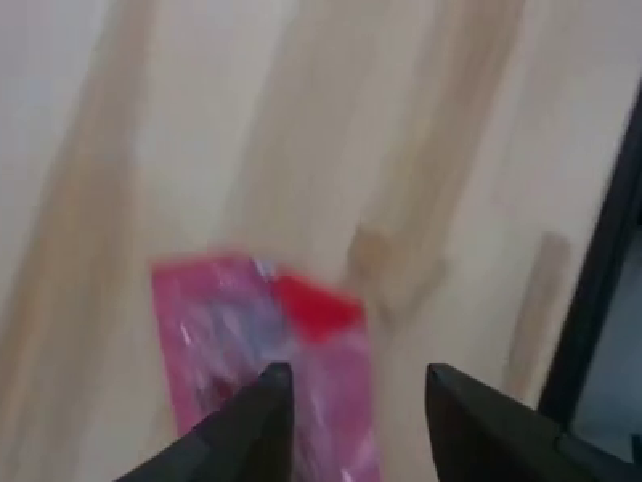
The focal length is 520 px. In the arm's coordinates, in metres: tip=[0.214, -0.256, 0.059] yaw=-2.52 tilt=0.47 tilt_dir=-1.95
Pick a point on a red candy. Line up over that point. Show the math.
Red candy: at (334, 396)
Spot straight below the gripper: (276, 338)
Offset right in the picture ≈ 0.021 m
Offset up in the picture ≈ -0.021 m
Picture right, in the arm's axes = (cos(yaw), sin(yaw)) = (cos(-2.52), sin(-2.52)) = (-0.813, -0.582)
Picture up, in the arm's axes = (-sin(yaw), cos(yaw)) = (0.582, -0.813)
Move = offset right × picture right + offset up × picture up = 0.021 × (-0.813, -0.582) + (-0.021) × (0.582, -0.813) = (-0.029, 0.005) m
New position = tip + move = (0.214, -0.256) + (-0.029, 0.005) = (0.185, -0.251) m
Distance to move = √((-0.029)² + 0.005²) = 0.029 m
Lined up already (within 0.02 m)? 0.029 ≥ 0.02, so no
